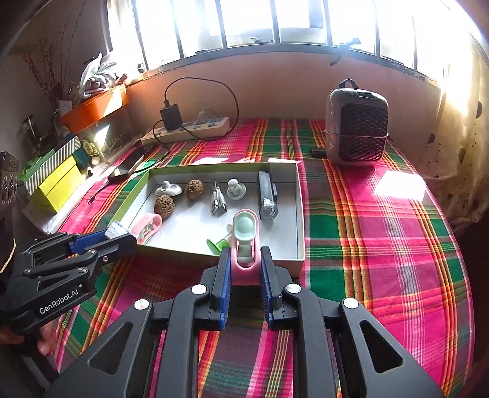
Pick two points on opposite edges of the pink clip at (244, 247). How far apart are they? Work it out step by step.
Physical size: about 1.7 cm
Endpoints: (231, 247), (259, 247)
Size in pixels = 259 - 231 = 28 px
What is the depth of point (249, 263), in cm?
10.9
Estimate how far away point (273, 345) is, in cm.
12.7
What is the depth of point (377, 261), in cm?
16.2
